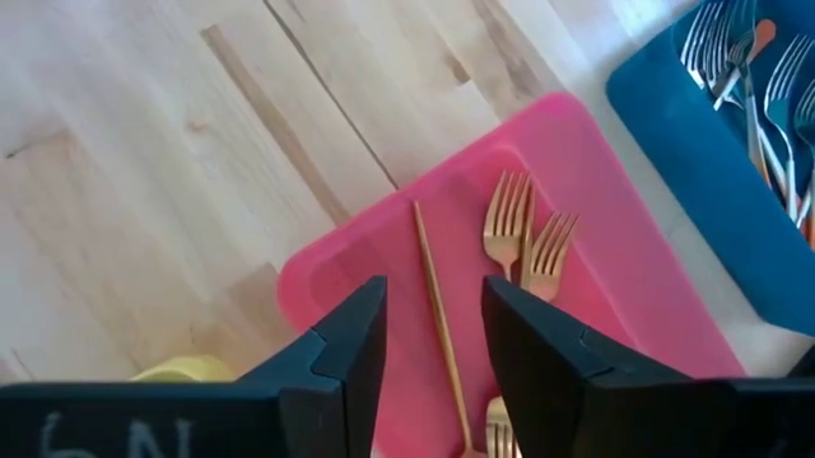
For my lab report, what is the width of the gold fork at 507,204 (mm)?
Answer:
25 mm.
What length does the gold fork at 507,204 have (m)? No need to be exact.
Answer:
0.06 m.
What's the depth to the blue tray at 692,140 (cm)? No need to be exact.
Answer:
27 cm.
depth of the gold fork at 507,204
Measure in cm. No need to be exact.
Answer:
28 cm.
